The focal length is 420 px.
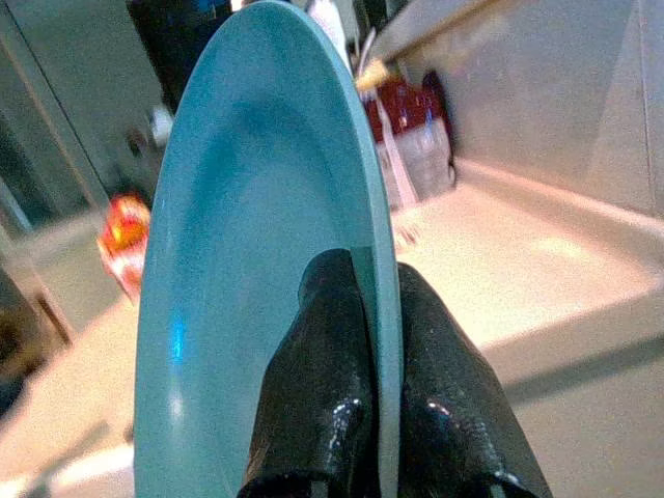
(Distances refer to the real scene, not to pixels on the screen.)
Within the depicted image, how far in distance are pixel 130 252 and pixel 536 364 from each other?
56.1 cm

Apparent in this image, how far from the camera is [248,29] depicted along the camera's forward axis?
12.3 centimetres

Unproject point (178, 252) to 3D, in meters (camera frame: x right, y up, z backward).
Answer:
(-0.077, -0.004, -0.214)

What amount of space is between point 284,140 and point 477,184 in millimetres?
442

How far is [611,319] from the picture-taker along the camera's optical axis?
25.8 centimetres

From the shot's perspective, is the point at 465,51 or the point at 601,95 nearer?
the point at 601,95

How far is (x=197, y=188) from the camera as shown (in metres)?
0.198

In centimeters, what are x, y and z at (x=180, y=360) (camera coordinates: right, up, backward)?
(-7.4, -5.7, -20.7)

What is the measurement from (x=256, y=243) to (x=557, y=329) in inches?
7.98

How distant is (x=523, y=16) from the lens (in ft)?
1.062

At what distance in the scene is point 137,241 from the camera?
622mm

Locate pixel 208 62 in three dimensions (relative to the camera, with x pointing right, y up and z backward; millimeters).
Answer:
(-45, 66, -152)

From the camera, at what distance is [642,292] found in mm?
252

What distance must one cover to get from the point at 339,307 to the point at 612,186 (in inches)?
11.98

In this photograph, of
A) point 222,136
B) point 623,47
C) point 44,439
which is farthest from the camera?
point 44,439

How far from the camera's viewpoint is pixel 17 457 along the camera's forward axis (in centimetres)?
31.9

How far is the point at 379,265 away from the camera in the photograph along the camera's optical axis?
0.065 m

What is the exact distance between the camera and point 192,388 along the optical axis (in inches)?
7.81

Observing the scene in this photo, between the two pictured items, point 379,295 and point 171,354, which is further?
point 171,354

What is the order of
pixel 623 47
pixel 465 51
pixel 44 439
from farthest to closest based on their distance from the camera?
pixel 465 51
pixel 44 439
pixel 623 47

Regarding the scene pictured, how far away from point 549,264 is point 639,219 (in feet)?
0.205

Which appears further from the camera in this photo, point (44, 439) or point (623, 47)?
point (44, 439)

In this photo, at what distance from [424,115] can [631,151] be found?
309 millimetres
